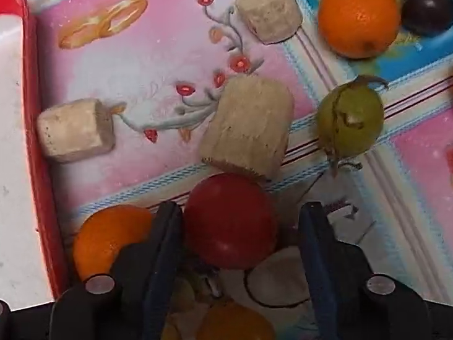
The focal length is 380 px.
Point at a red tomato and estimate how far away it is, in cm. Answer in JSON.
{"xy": [231, 230], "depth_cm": 11.1}
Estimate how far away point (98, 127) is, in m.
0.14
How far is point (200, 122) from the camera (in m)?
0.16
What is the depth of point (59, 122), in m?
0.14
